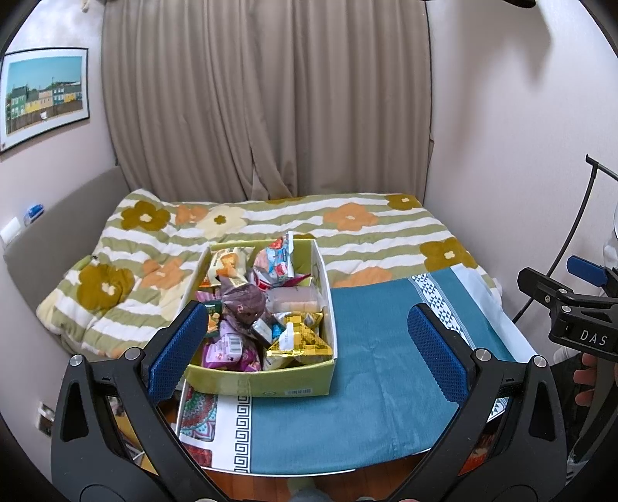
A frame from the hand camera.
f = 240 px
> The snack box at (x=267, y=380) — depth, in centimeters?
about 30.6 centimeters
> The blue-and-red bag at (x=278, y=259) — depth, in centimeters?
about 46.0 centimeters
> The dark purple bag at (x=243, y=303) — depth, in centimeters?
about 36.5 centimeters
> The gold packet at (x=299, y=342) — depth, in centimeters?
about 32.2 centimeters
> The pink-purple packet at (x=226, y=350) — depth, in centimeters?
about 33.6 centimeters
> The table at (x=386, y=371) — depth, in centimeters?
about 37.5 centimeters
